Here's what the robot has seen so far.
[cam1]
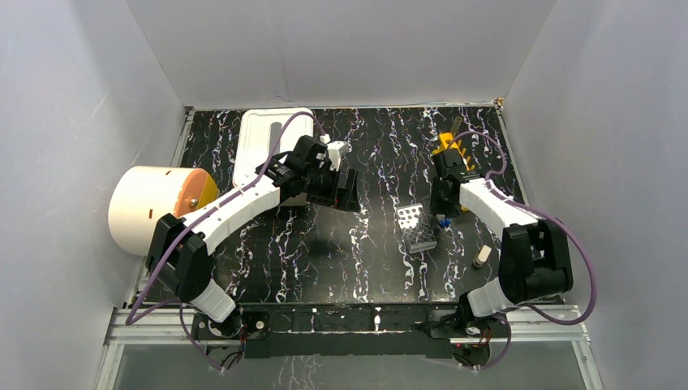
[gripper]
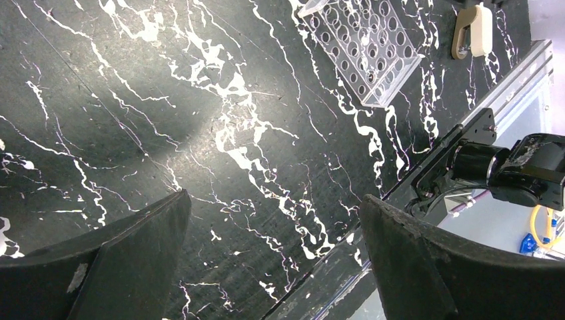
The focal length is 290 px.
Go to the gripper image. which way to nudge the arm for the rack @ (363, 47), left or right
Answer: Right
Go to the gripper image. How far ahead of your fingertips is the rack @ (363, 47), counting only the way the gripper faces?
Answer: About 8.6 inches
